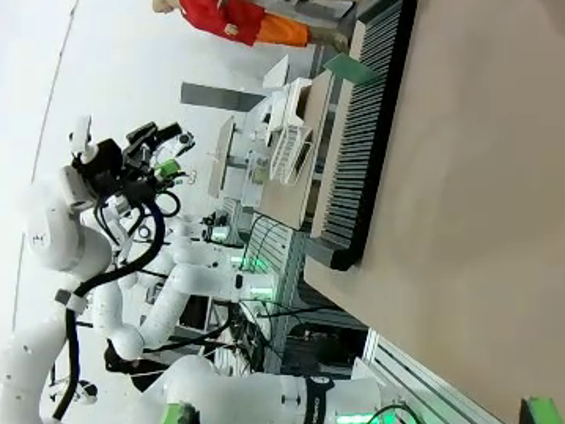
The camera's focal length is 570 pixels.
### How far would I have to move to get from the PCB located at (342, 68) to the rack located at (362, 130) in a straight line?
a. 58 mm
b. 121 mm
b

### How far would I have to move to get from the spot at (2, 243) to the spot at (268, 107) in a straight line?
a. 817 mm
b. 3050 mm
c. 423 mm
d. 1578 mm
b

### How far would I have to move to get from the spot at (408, 117) to the spot at (487, 226) in a straight line?
a. 619 mm
b. 309 mm
c. 154 mm
b

